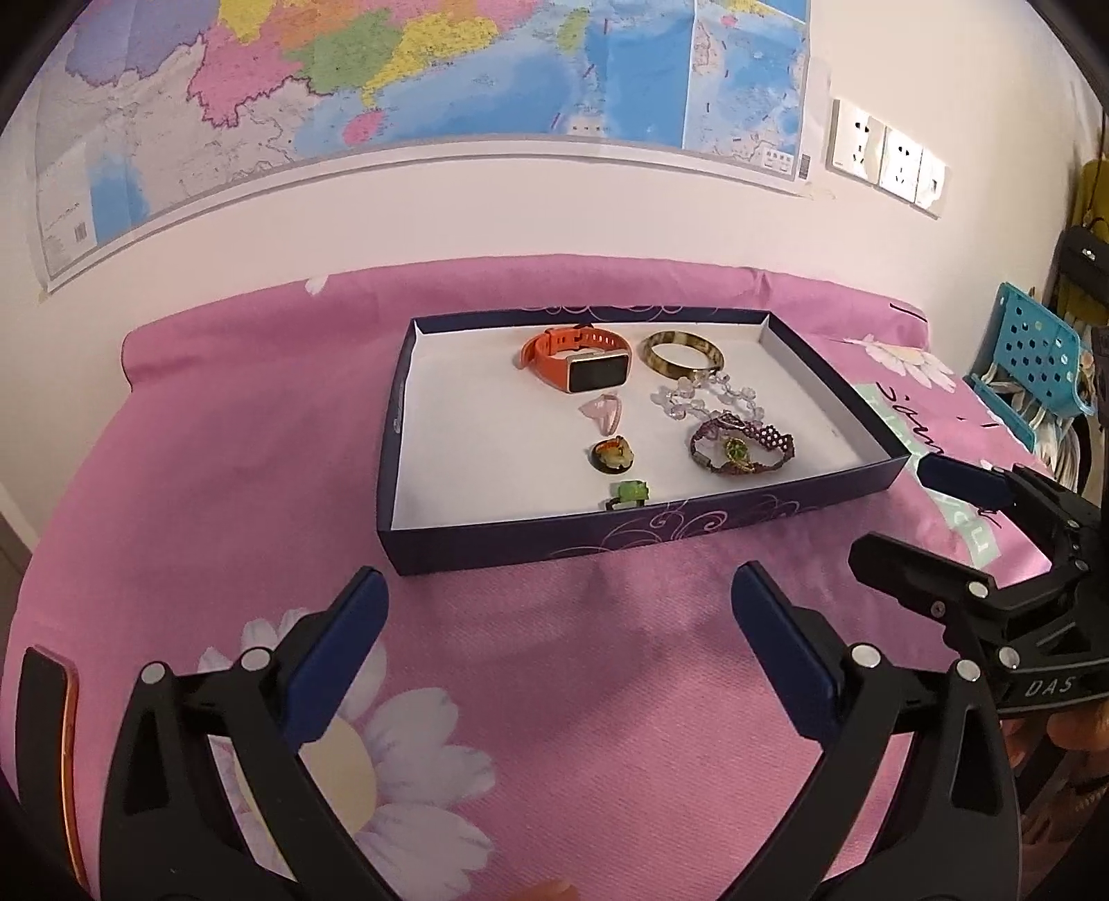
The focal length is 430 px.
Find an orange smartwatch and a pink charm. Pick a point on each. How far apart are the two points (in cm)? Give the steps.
Orange smartwatch: at (602, 367), depth ≈ 26.3 cm
Pink charm: at (606, 408), depth ≈ 25.0 cm
Difference in the image plane ≈ 2.7 cm
Depth difference = 26.3 − 25.0 = 1.3 cm
Distance = √(difference in the image plane² + depth difference²) = √(2.7² + 1.3²) = 3.0 cm
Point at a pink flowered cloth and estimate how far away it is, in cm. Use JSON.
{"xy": [583, 721], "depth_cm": 12.9}
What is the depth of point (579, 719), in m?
0.130
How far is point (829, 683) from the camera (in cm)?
5.9
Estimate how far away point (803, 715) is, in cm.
6.4
